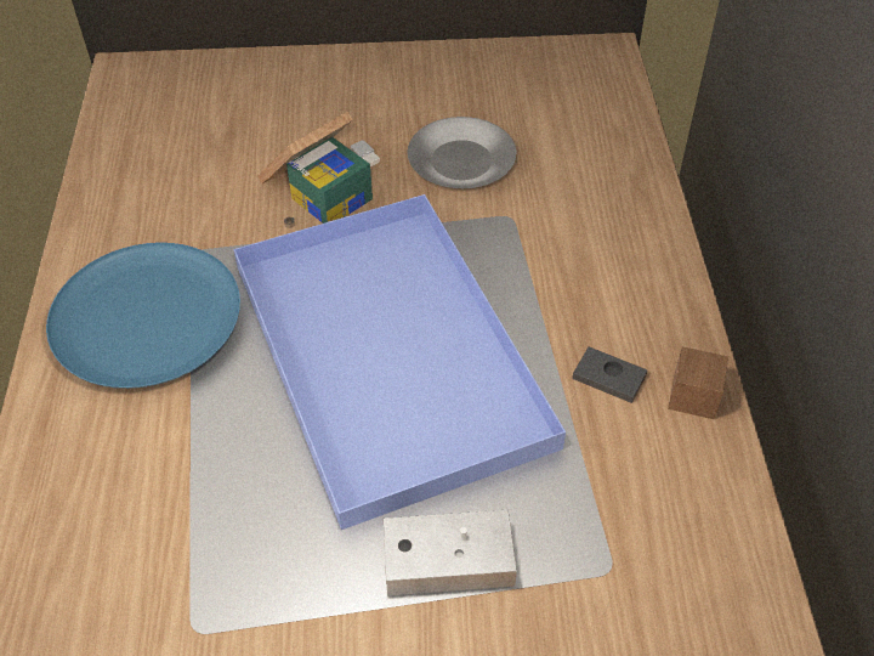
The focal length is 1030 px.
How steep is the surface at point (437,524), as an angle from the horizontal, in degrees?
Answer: 0
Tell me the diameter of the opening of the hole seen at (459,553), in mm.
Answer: 9
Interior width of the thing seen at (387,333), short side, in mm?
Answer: 240
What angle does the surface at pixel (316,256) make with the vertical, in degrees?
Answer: 90
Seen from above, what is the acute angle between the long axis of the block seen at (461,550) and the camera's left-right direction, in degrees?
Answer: 4
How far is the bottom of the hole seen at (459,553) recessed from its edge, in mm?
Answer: 6
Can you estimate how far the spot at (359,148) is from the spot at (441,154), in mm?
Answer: 108
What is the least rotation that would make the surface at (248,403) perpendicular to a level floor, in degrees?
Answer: 90
